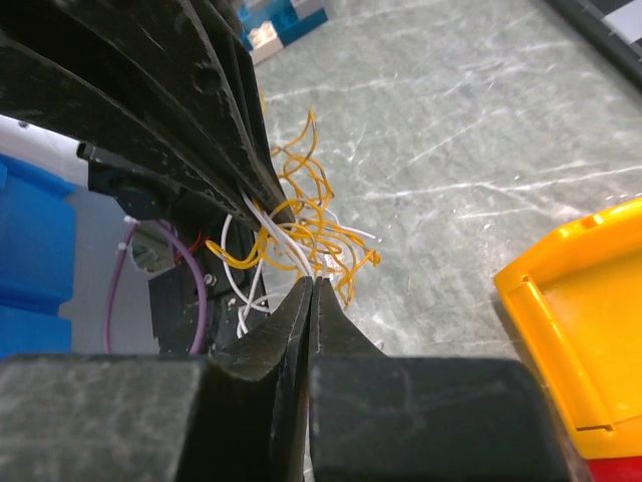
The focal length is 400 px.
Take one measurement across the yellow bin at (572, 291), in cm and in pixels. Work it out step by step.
Actual span ≈ 12.4 cm
Opposite edges: (568, 224), (568, 431)
Apparent span = 431 - 224 = 207 px
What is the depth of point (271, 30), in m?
0.47
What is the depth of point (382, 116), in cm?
39.8
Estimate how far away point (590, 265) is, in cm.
28.2
